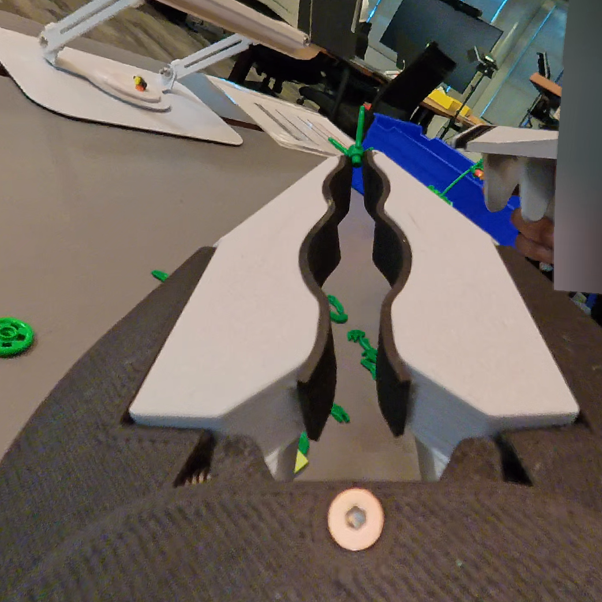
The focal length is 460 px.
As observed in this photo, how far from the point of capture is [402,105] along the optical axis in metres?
2.405

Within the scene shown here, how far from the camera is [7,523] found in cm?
6.5

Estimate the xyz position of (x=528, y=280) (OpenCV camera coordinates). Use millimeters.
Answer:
(43, -4, 83)

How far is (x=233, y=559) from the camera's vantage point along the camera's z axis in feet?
0.181

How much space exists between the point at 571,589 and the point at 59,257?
0.268 metres

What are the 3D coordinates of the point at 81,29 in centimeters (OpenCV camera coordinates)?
(-18.6, -23.7, 38.8)

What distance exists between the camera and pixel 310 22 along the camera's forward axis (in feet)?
1.491

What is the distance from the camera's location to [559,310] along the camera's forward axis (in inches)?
3.05

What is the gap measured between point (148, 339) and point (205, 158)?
40.7cm

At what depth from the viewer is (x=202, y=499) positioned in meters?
0.059

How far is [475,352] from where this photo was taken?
0.074 meters

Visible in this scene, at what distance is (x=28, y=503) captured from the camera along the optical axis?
0.218ft

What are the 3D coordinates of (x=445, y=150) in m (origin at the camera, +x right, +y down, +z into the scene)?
(0.246, -0.256, 0.719)

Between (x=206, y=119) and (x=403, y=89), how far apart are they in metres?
2.028

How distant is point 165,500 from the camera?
0.060 m
